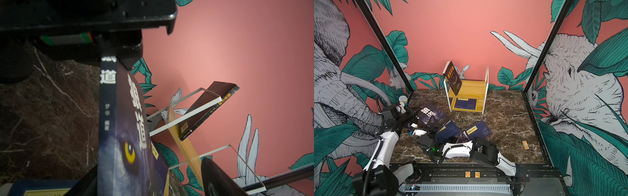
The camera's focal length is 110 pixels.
how far r the fingers from the cover located at column 126, row 135
[cm] A rough figure will do.

3 centimetres

